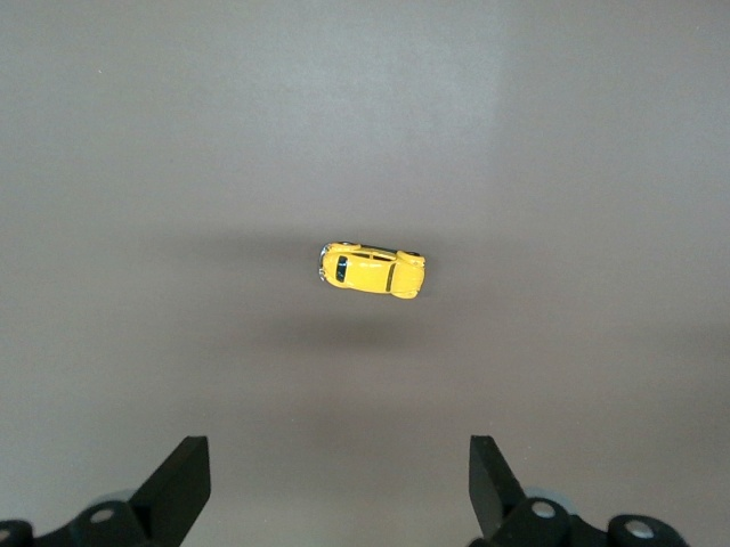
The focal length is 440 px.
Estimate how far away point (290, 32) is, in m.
0.410
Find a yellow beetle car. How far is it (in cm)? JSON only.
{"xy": [368, 268], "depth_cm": 43.9}
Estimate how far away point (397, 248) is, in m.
0.468
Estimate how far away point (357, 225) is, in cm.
46.0
